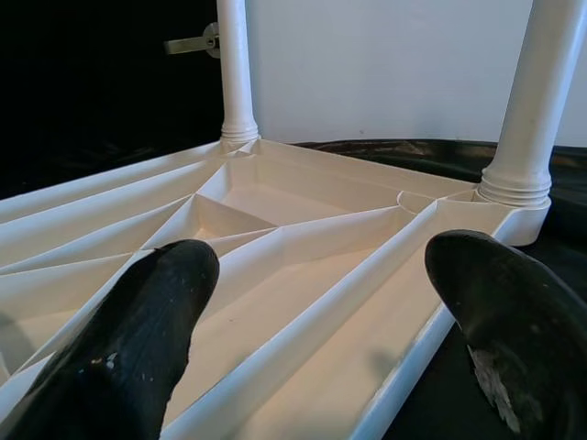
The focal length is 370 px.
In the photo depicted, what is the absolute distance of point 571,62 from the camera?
245 mm

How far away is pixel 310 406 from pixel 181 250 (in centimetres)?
12.4

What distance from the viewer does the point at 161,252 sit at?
0.271 feet

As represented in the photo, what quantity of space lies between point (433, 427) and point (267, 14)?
23.88 inches

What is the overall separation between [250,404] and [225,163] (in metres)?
0.28

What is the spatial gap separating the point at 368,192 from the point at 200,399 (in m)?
0.25

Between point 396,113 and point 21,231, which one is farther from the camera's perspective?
point 396,113

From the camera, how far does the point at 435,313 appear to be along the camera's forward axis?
170 mm

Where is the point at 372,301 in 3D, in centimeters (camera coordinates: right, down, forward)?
(5.2, 5.5, 23.2)

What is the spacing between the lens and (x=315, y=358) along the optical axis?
0.20 metres

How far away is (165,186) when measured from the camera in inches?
14.45

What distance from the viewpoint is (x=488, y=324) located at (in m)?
0.08

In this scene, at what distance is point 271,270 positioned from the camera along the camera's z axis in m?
0.26

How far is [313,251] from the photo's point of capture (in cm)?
27.3

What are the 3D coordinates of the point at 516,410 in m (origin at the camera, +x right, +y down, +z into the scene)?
(0.042, 0.037, 0.068)

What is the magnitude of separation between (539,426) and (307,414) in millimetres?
125

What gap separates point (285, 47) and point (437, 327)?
54.4 centimetres

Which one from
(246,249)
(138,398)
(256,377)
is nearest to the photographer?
(138,398)

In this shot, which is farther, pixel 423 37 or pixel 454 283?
pixel 423 37

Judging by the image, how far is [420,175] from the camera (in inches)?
12.82

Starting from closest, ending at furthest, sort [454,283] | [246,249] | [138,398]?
[138,398], [454,283], [246,249]

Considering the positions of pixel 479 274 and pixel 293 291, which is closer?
pixel 479 274

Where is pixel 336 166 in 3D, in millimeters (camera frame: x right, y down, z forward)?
(45, -49, 372)
